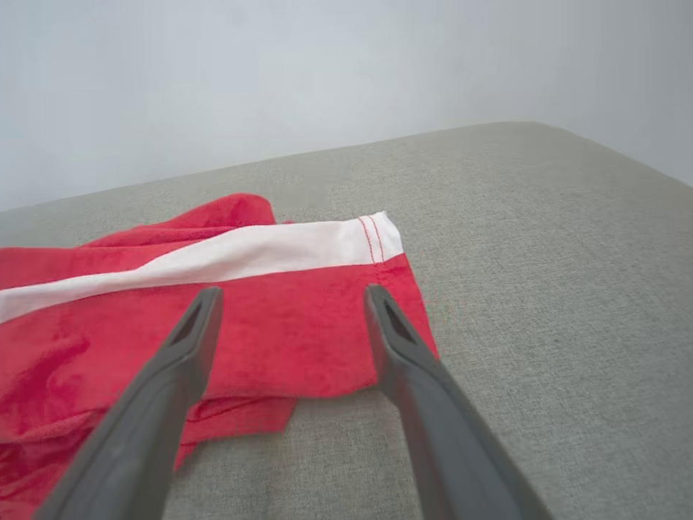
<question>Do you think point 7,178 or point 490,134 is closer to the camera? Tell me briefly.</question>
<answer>Comparing how far point 7,178 and point 490,134 are from the camera, the nearer is point 490,134.</answer>
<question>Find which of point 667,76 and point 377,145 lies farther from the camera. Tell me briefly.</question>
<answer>Of point 667,76 and point 377,145, the one sitting further away is point 667,76.</answer>
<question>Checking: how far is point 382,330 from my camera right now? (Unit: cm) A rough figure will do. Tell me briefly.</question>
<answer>The distance from the camera to point 382,330 is 9 centimetres.</answer>
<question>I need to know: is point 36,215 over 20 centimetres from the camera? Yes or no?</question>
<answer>yes</answer>
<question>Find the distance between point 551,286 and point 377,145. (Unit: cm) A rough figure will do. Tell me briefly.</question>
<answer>Measured point to point, point 551,286 and point 377,145 are 28 centimetres apart.</answer>
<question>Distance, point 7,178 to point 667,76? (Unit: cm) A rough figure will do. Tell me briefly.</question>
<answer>Between point 7,178 and point 667,76, the distance is 114 centimetres.</answer>
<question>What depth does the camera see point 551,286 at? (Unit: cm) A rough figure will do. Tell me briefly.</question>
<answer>From the lens, point 551,286 is about 22 centimetres away.</answer>
